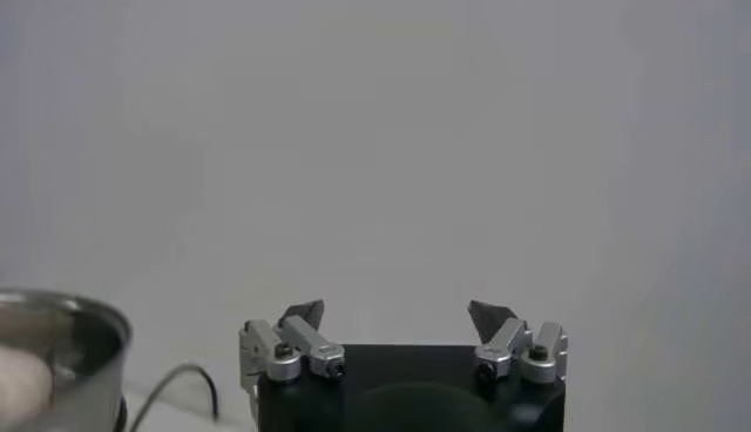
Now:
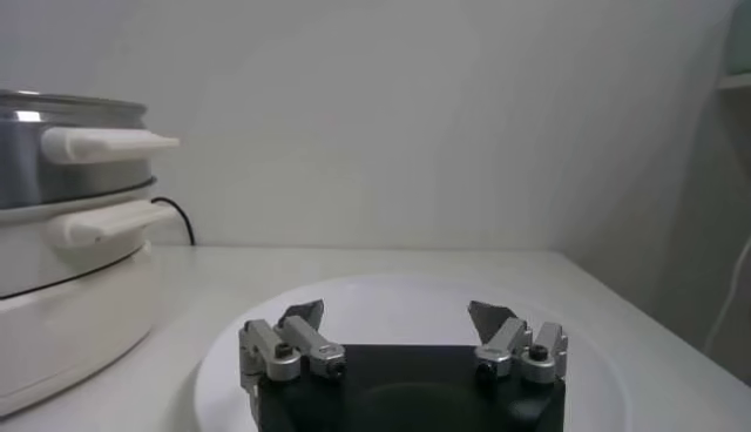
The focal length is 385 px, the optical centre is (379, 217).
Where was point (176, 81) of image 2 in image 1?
[240, 240]
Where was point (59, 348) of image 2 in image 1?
out of view
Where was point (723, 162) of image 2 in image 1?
out of view
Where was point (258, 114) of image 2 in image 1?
[319, 297]
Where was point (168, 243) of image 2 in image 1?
[194, 416]
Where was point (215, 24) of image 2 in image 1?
[291, 187]
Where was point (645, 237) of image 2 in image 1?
out of view
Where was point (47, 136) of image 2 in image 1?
out of view
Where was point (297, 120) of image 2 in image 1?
[363, 315]
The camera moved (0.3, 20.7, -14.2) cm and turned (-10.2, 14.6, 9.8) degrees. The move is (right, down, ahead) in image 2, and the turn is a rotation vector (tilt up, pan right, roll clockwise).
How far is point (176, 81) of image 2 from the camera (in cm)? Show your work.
Same point in image 1: (240, 240)
Lens distortion: small
With the camera's turn undone = (240, 240) rotated by (10.2, -14.6, -9.8) degrees = (116, 206)
Disparity in y = 206 − 81 = 125 px
Pixels from centre = 206 − 217 = -11 px
Depth = (focal length × move down − pixels from centre × move ahead) / disparity = (385 × 20.7 − (-11) × (-14.2)) / 125 = (7969.5 − 156.2) / 125 = 7813.3 / 125 = 62.5 cm
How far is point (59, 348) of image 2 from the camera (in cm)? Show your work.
Same point in image 1: out of view, so can't triangulate
Estimated depth ≈ 28.2 cm
